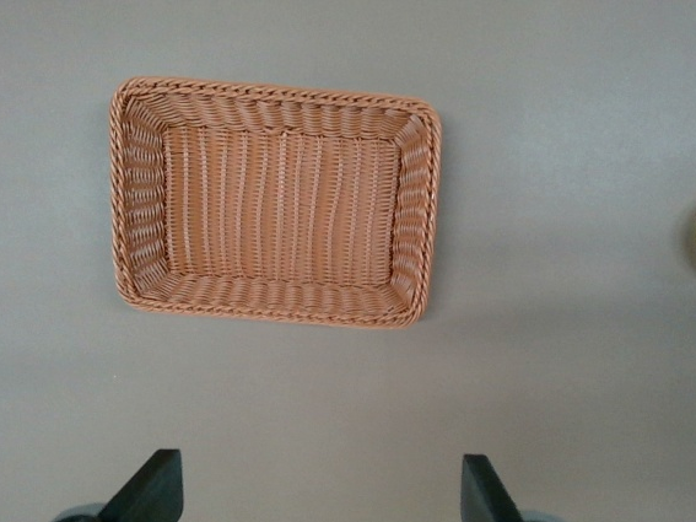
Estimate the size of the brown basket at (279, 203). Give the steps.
Physical span: about 34.4 cm
Opposite edges: (112, 190), (435, 215)
Apparent span = sqrt((435 - 112)^2 + (215 - 190)^2) = 324 px
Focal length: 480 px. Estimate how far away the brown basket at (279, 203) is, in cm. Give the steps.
Distance = focal length * physical span / apparent span = 480 * 34.4 / 324 = 51.0 cm
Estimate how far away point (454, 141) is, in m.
0.554
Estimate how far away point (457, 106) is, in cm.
54.6
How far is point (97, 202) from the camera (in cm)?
56.1
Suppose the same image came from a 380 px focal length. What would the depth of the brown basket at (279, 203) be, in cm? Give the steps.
Distance = focal length * physical span / apparent span = 380 * 34.4 / 324 = 40.3 cm
